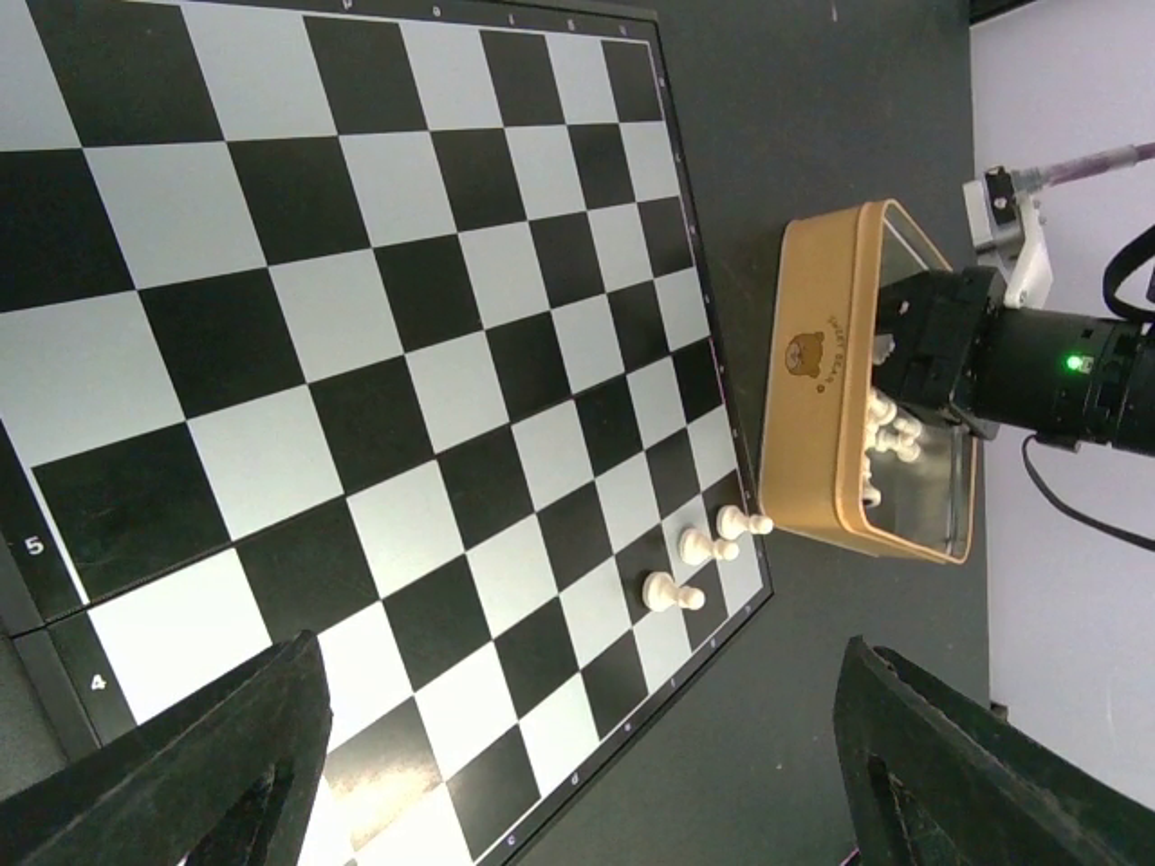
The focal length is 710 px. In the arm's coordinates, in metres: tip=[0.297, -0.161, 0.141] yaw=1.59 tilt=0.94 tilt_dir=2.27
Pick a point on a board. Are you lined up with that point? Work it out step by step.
Board: pixel (363, 365)
Going straight down, the gripper lands at: (248, 596)
Offset right in the image ~ 0.028 m
Offset up in the image ~ 0.062 m
Image right, in the arm's axes = (cos(yaw), sin(yaw)) = (cos(1.59), sin(1.59)) = (-0.019, 1.000)
Image up, in the arm's axes = (-sin(yaw), cos(yaw)) = (-1.000, -0.019)
Move = offset right * image right + offset up * image up = 0.028 * (-0.019, 1.000) + 0.062 * (-1.000, -0.019) = (-0.063, 0.027) m
Goal = tip + move = (0.297, -0.161) + (-0.063, 0.027) = (0.234, -0.134) m
Distance to move = sqrt((-0.063)**2 + 0.027**2) = 0.069 m
Lined up (within 0.02 m)? 0.069 >= 0.02, so no
